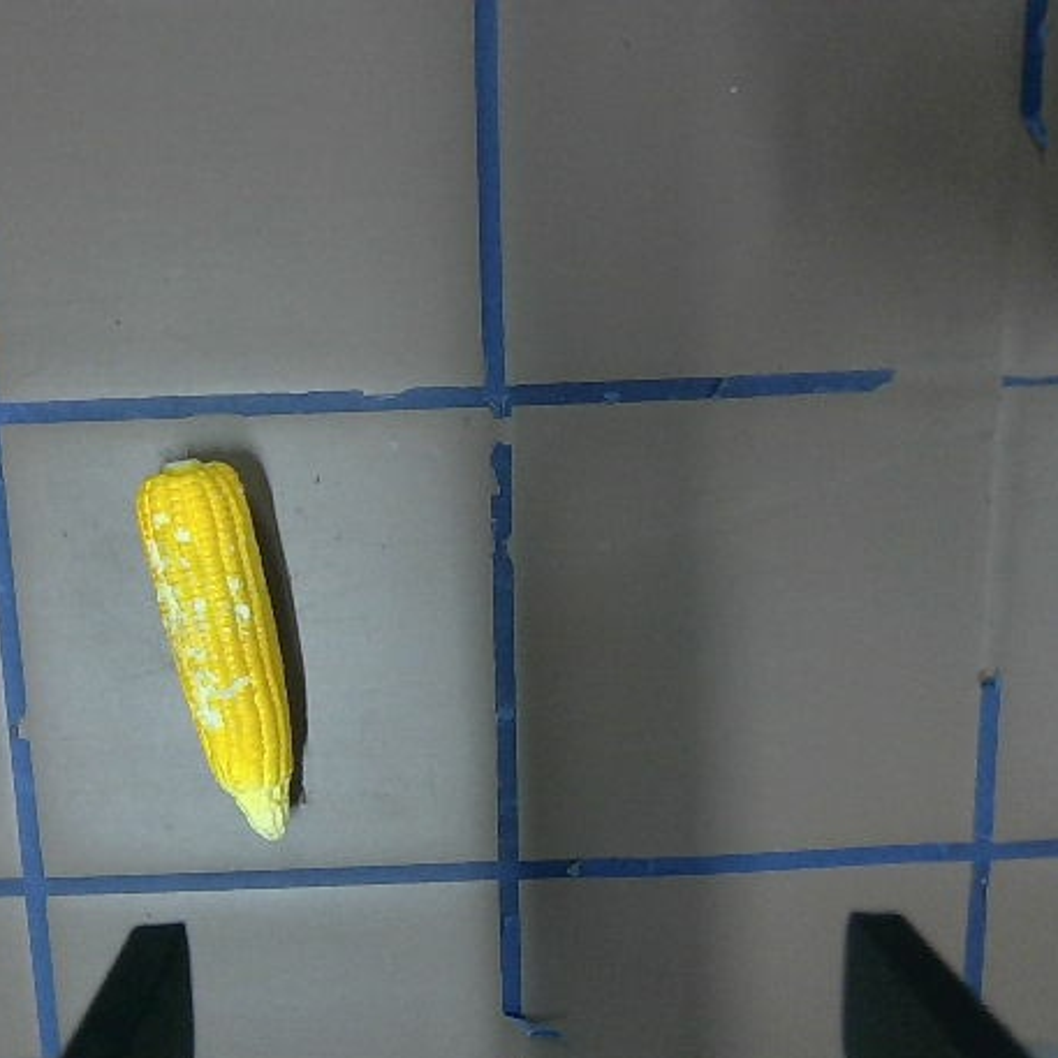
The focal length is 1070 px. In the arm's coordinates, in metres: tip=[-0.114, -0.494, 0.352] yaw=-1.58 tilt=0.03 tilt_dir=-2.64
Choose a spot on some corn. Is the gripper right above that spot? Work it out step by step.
Corn: at (204, 566)
Going straight down, the gripper lands at: (447, 579)
Error right in the picture ≈ -0.106 m
Error up in the picture ≈ 0.016 m
Picture right, in the arm's axes = (cos(yaw), sin(yaw)) = (cos(-1.58), sin(-1.58)) = (-0.009, -1.000)
Picture up, in the arm's axes = (-sin(yaw), cos(yaw)) = (1.000, -0.009)
Move = error right × picture right + error up × picture up = -0.106 × (-0.009, -1.000) + 0.016 × (1.000, -0.009) = (0.017, 0.106) m
Target = tip + move = (-0.114, -0.494) + (0.017, 0.106) = (-0.097, -0.388) m
Length of the move = √(0.017² + 0.106²) = 0.107 m
Lined up (within 0.02 m)? 0.107 ≥ 0.02, so no
